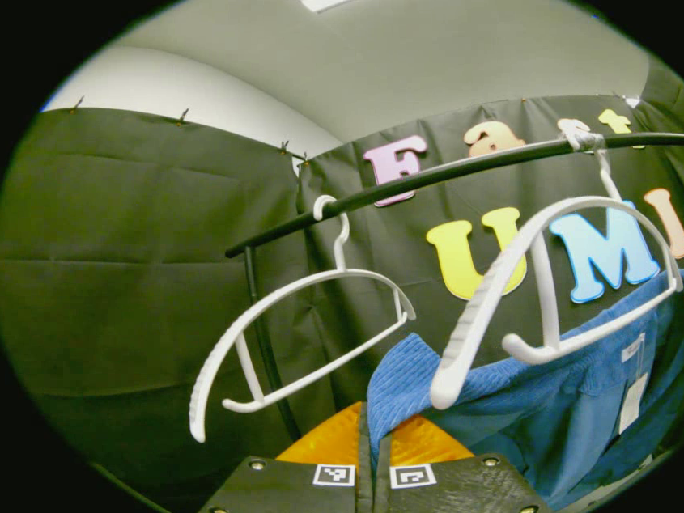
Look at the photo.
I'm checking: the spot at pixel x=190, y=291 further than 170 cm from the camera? nope
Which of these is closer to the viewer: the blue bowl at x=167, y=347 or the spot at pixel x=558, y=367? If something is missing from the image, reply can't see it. can't see it
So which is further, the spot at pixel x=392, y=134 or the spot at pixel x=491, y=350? the spot at pixel x=392, y=134
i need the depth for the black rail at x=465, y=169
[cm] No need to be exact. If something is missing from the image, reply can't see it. 21 cm
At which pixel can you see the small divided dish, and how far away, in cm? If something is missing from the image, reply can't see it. can't see it
